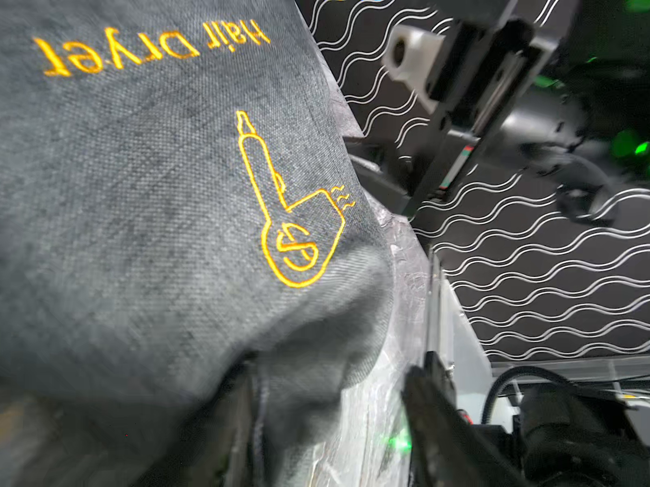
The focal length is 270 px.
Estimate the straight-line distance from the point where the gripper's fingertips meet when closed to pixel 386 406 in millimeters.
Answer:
174

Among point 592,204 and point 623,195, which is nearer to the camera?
point 592,204

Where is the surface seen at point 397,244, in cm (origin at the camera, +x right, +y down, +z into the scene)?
(9.7, 0.0, 36.4)

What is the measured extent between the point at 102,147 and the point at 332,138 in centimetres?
11.6

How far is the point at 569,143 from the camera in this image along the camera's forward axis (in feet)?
0.473

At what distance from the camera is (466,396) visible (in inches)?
15.99

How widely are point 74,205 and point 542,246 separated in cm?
53.3

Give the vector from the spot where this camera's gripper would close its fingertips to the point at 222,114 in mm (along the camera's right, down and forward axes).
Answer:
(-46, -98, 18)

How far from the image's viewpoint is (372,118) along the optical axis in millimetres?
423

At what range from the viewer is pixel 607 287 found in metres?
0.413

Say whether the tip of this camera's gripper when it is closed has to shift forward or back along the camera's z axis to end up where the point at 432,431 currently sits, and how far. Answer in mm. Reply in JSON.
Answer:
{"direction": "back", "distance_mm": 24}

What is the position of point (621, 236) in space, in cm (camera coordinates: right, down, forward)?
(41.5, -0.9, 37.3)

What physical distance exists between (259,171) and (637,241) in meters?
0.525

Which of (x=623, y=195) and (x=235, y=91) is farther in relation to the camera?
(x=623, y=195)

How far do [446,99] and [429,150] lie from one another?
0.027 m

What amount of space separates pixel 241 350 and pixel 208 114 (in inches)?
3.42

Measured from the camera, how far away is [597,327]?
0.449 meters

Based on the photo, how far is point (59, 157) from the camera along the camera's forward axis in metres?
0.073

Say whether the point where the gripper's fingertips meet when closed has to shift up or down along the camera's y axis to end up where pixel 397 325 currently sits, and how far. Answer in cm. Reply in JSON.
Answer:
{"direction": "down", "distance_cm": 3.6}

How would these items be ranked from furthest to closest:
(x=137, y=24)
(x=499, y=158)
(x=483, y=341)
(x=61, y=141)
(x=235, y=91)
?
(x=483, y=341), (x=499, y=158), (x=235, y=91), (x=137, y=24), (x=61, y=141)

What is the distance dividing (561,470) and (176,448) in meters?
0.260

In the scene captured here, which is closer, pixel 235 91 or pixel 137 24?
pixel 137 24

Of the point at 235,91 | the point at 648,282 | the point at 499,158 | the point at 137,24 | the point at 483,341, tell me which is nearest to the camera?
the point at 137,24

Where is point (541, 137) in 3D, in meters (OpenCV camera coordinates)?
(0.118, -0.054, 0.144)

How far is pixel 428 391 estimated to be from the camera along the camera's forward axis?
8.0 centimetres

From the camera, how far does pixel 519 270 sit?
0.450 m

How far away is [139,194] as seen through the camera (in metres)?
0.082
